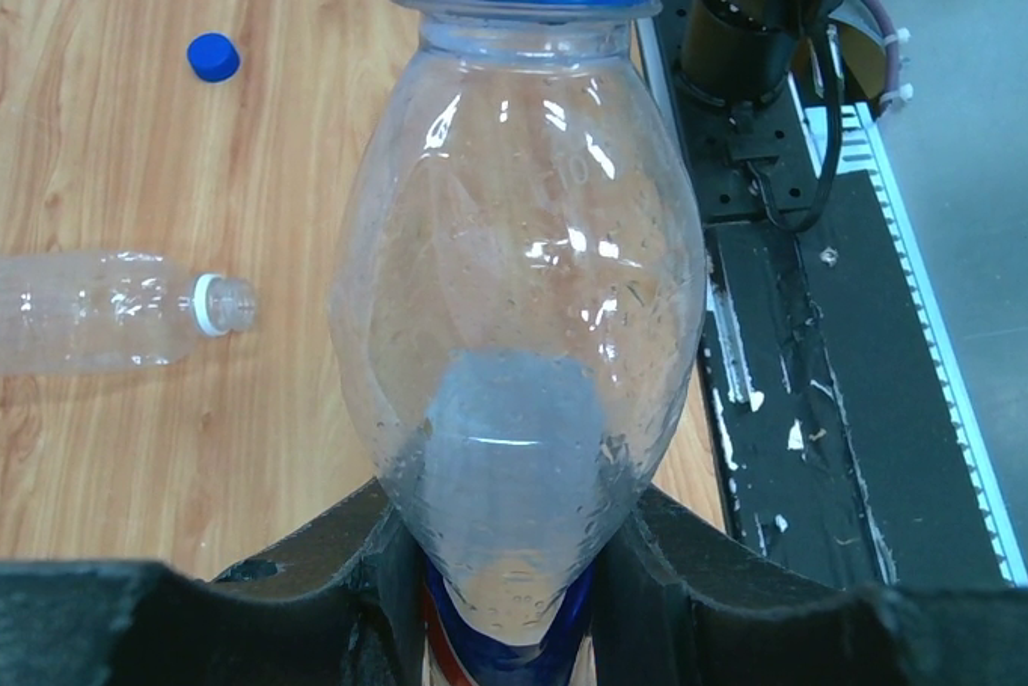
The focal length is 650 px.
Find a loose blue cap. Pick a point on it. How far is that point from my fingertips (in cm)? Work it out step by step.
Where the fingertips would meet: pixel (513, 444), depth ≈ 14.9 cm
Loose blue cap: pixel (213, 58), depth ≈ 40.9 cm
Forward = object depth − fingertip depth = 40.9 − 14.9 = 26.0 cm
Right of the fingertips ≈ -19.3 cm
Down from the fingertips ≈ -21.3 cm
Total distance = √(forward² + right² + down²) = √(26.0² + (-19.3)² + (-21.3)²) = 38.8 cm
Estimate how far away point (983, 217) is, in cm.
36.4
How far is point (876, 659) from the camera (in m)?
0.037
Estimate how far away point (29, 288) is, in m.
0.303
